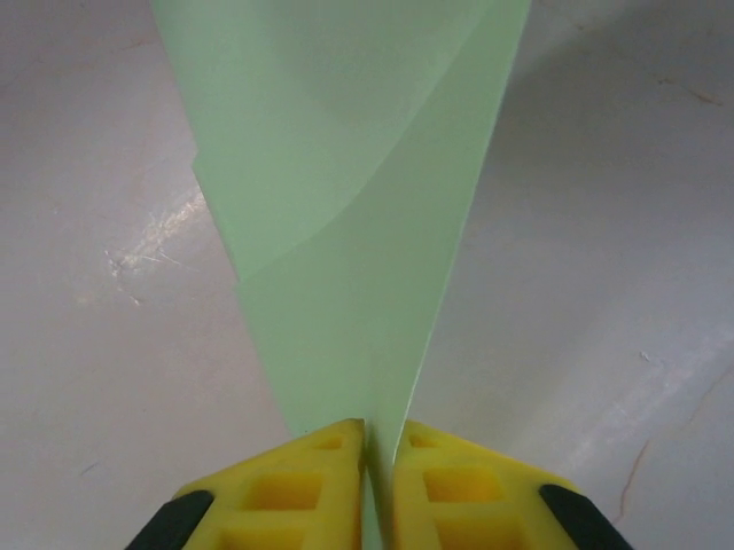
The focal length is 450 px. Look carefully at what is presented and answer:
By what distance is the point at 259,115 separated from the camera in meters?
0.122

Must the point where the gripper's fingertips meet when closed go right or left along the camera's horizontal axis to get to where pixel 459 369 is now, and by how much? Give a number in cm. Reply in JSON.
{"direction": "right", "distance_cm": 2.1}

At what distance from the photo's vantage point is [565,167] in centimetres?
11.2

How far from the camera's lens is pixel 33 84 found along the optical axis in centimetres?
13.2

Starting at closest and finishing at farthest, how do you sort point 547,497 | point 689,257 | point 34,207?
point 547,497 → point 689,257 → point 34,207

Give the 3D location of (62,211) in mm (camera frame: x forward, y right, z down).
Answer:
(126, -86, -18)

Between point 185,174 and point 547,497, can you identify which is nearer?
point 547,497

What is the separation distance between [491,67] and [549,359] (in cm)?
7.6

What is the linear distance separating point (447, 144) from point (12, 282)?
4.94 inches

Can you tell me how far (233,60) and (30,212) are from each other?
72 millimetres

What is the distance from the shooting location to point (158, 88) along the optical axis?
127 mm

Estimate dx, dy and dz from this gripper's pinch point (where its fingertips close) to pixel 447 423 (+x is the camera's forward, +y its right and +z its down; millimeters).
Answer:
(14, 18, 1)

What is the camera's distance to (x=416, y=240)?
11.4cm

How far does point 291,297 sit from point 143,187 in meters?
0.053

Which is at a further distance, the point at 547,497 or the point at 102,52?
the point at 102,52

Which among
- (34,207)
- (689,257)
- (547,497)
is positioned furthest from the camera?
(34,207)

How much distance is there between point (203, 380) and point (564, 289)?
0.093 m

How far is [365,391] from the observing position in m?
0.110

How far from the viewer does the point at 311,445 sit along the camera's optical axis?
0.256ft

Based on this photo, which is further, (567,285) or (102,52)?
(102,52)

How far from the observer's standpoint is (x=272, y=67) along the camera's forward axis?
123 mm

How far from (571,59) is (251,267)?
0.098 meters

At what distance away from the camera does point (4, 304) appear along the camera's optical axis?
12.4 cm

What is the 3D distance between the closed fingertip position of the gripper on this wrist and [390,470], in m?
0.023

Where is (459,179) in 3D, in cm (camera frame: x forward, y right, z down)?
(11.4, 2.3, -2.4)

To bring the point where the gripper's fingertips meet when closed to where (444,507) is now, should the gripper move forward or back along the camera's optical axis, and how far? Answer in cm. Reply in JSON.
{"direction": "back", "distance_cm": 3.4}

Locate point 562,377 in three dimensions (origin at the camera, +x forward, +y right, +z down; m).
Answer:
(0.106, 0.046, 0.024)
